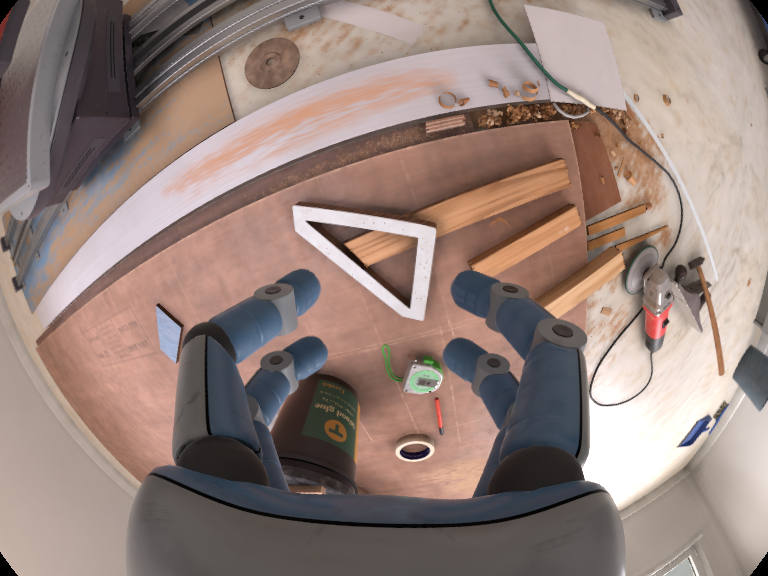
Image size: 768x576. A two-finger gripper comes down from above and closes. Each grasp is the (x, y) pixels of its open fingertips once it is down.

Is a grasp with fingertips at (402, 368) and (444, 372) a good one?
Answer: Yes

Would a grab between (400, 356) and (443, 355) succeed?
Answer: Yes

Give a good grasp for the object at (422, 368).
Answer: [[400, 369], [445, 371]]

